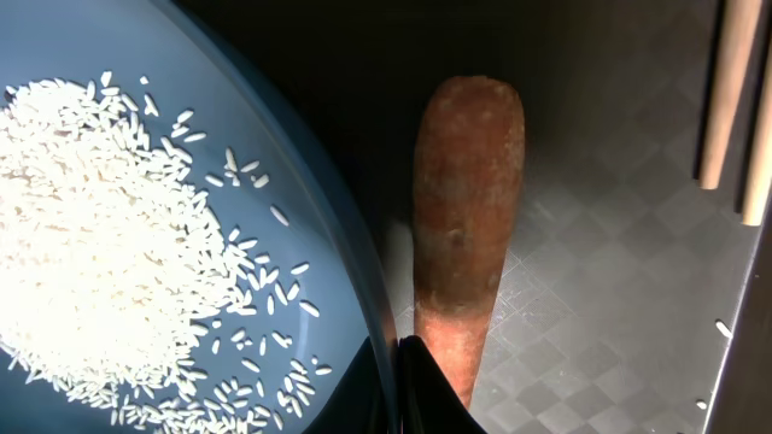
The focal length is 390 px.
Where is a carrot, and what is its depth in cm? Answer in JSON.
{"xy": [471, 146], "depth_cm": 9.0}
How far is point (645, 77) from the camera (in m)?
0.101
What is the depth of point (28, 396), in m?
0.149
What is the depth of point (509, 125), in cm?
9.0
